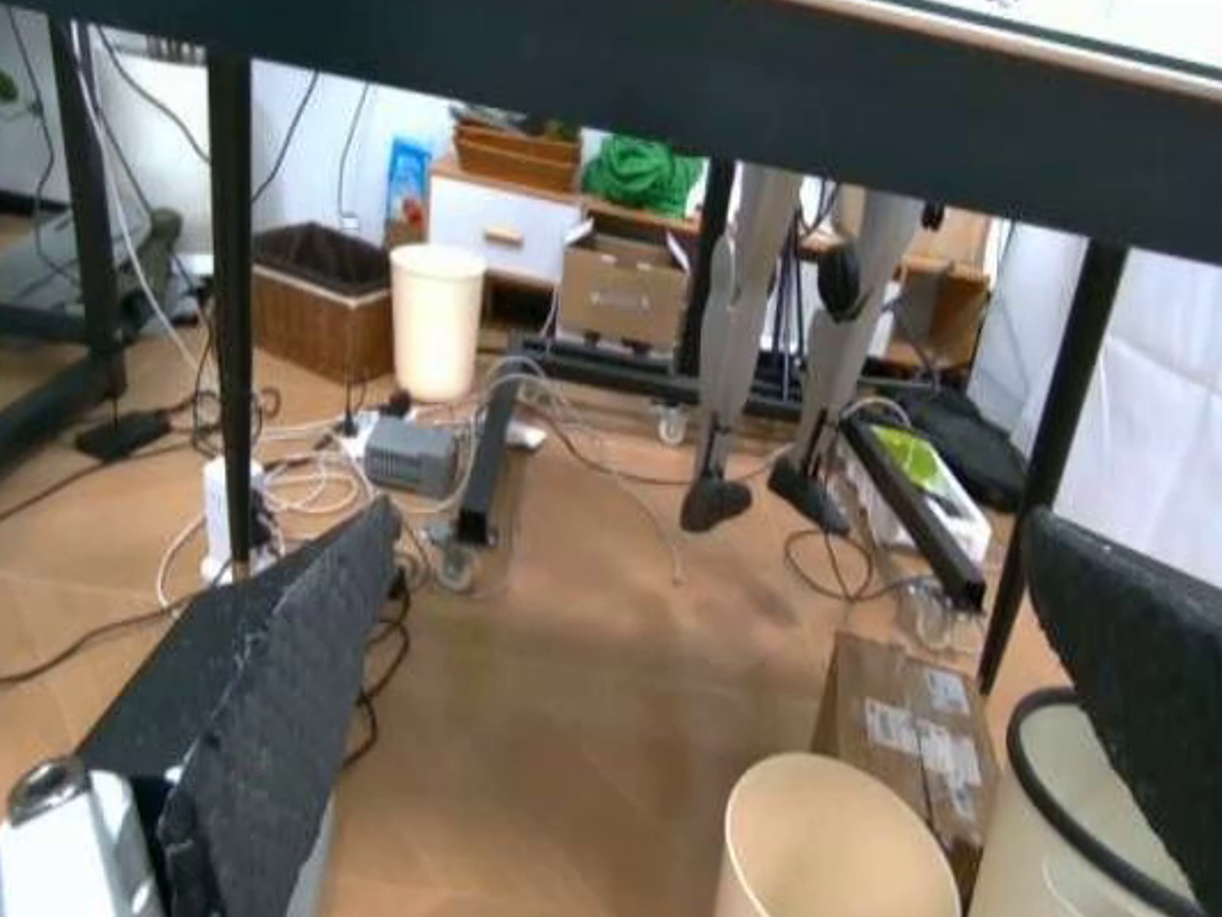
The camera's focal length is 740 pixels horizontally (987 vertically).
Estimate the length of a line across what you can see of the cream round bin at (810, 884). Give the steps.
Actual size ≈ 23.0 cm
Edge pixels: (720, 884), (954, 884)
Size in the image = 954 - 720 = 234 px
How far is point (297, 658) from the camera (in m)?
0.09
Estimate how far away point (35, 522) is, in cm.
130.0
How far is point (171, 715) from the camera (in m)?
0.07
